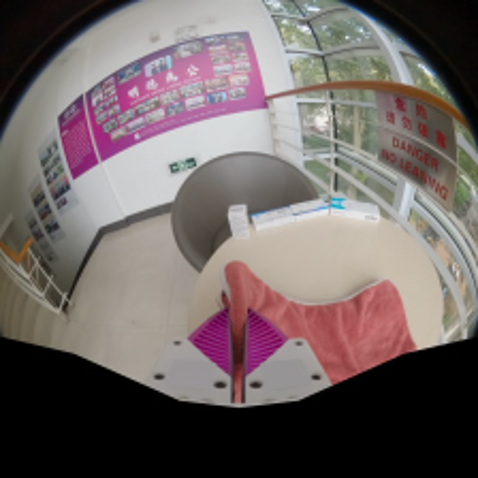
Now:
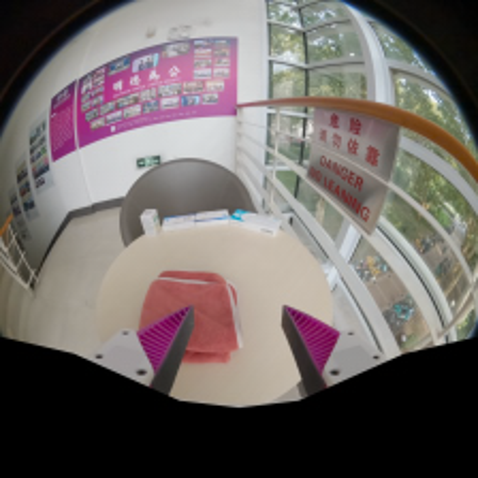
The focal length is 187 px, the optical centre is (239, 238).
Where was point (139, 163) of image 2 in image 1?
[172, 168]
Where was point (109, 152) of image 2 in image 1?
[138, 161]
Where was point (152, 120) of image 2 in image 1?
[179, 122]
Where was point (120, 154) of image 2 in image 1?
[150, 162]
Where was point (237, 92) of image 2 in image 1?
[264, 84]
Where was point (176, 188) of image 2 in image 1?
[231, 185]
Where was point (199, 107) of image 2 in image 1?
[228, 103]
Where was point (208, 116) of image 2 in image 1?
[238, 111]
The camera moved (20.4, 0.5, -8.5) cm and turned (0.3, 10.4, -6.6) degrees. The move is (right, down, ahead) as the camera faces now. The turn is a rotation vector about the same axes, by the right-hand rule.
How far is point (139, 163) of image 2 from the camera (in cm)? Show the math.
Match in image 1: (172, 168)
Lens distortion: too large to triangulate
Depth ≈ 200.4 cm
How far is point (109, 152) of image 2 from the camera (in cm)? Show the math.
Match in image 1: (138, 161)
Lens distortion: too large to triangulate
Depth ≈ 178.7 cm
